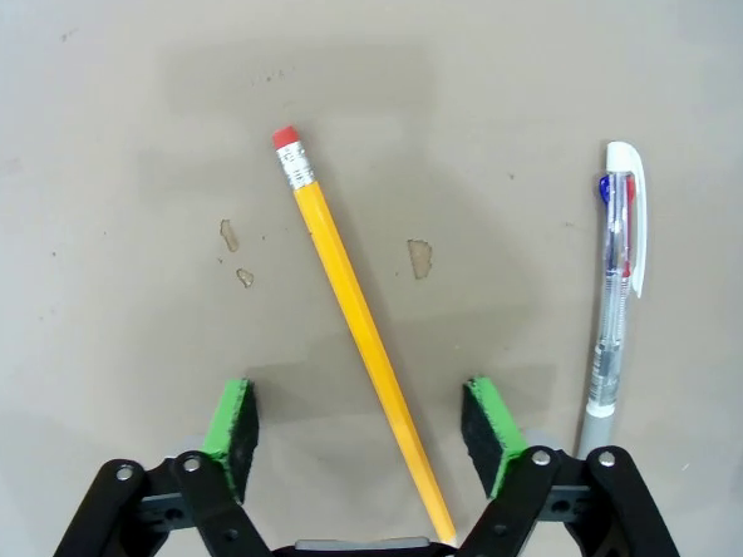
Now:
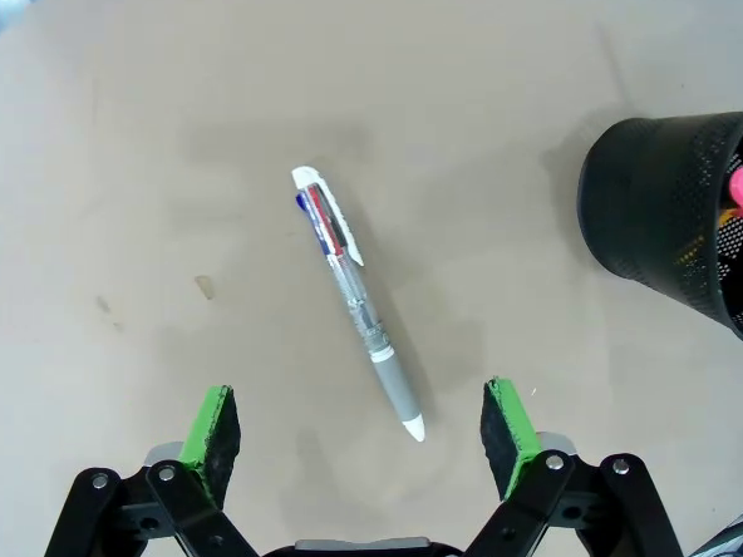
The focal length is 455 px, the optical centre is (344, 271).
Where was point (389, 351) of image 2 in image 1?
[614, 407]
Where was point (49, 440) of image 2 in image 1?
[59, 398]
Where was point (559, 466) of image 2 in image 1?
on the gripper
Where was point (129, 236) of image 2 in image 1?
[321, 143]
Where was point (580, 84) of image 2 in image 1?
out of view
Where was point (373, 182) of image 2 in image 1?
[675, 200]
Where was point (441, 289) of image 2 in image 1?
[680, 346]
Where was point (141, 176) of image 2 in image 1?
[376, 57]
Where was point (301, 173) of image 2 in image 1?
[621, 155]
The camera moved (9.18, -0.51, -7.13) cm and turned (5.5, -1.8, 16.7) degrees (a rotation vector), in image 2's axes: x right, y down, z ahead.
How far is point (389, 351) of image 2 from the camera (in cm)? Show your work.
Same point in image 1: (614, 407)
Lens distortion: too large to triangulate
Depth ≈ 20.2 cm
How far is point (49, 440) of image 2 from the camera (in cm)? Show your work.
Same point in image 1: (59, 398)
Lens distortion: too large to triangulate
Depth ≈ 23.1 cm
